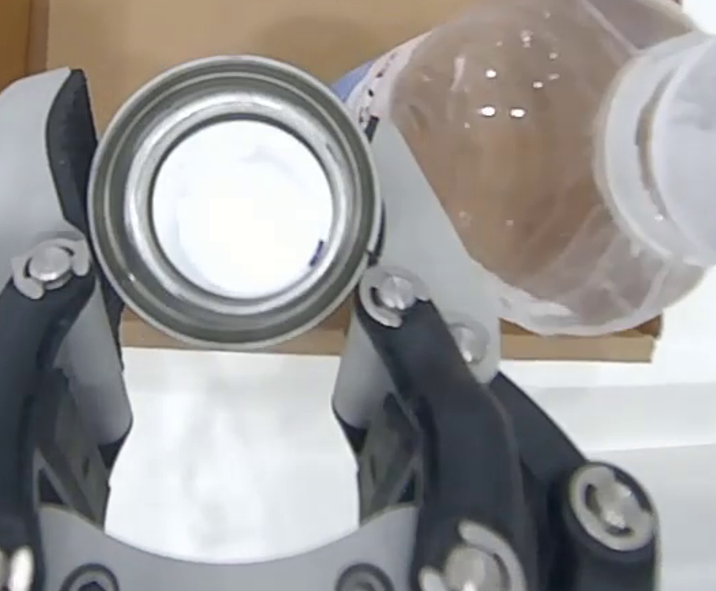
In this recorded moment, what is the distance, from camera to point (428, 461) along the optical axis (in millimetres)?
82

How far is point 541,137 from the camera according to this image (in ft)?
0.334

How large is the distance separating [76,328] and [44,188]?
25 millimetres

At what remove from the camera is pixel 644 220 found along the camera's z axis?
0.087m

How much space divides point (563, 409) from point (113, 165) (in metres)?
0.232

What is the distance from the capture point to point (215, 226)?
10.0 centimetres

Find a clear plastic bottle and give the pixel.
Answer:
[579, 148]

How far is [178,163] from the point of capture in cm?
9.8

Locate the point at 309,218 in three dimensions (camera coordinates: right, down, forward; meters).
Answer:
(-0.008, -0.012, 0.103)

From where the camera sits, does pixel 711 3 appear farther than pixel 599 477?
Yes

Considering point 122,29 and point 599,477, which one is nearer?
point 599,477

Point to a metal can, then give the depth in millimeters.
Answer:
(238, 209), 101 millimeters

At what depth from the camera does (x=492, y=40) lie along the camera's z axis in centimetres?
10.9

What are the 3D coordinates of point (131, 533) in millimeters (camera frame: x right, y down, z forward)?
(-86, 90, 260)

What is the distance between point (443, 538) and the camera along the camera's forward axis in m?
0.072

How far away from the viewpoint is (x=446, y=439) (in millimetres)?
83

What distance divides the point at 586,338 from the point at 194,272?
138mm

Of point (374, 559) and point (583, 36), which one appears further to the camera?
point (583, 36)

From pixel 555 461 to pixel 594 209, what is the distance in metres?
0.034
